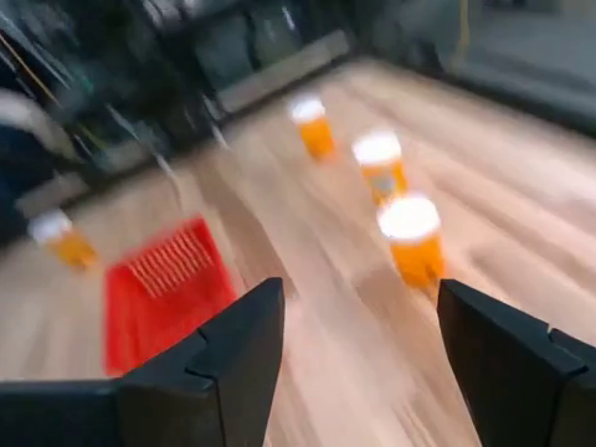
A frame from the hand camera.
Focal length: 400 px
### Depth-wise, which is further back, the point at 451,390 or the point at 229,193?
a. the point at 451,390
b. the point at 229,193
b

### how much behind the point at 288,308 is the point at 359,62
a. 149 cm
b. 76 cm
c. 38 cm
c

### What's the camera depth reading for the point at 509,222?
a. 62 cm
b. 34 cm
b

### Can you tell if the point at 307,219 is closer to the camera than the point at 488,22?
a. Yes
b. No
a

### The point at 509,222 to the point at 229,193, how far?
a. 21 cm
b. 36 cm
b

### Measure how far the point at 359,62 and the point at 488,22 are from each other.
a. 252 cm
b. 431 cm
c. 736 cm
a

